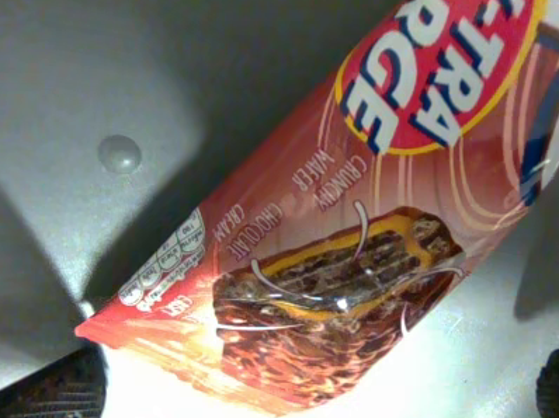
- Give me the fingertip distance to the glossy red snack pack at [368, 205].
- About 4.4 cm straight-line.
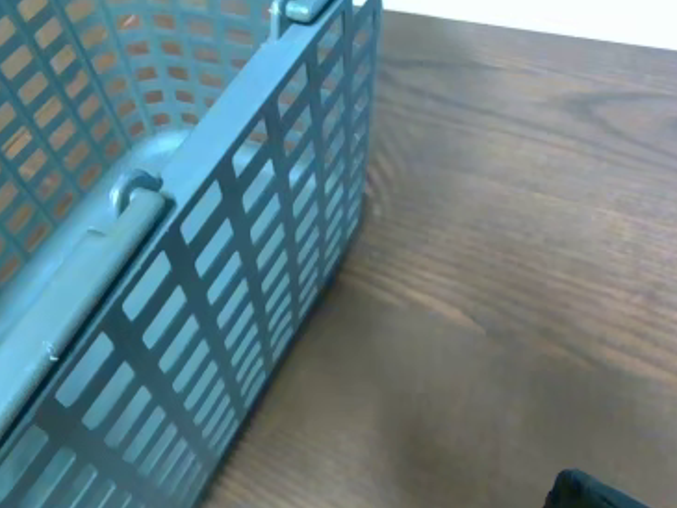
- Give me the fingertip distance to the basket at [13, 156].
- About 42.5 cm straight-line.
